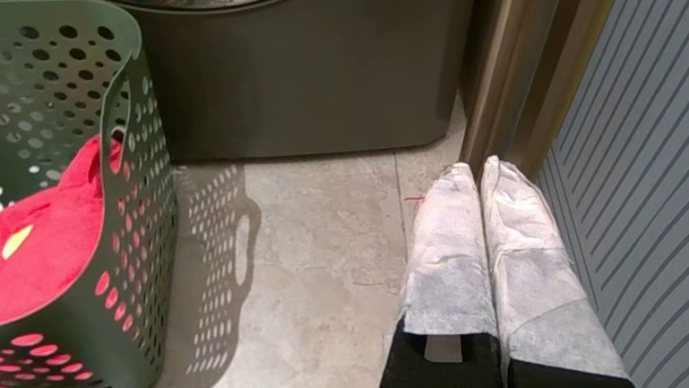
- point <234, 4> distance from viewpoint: 678mm
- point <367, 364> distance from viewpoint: 735mm
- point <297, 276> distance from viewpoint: 813mm
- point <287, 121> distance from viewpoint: 842mm
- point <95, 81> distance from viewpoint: 746mm
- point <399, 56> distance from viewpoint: 761mm
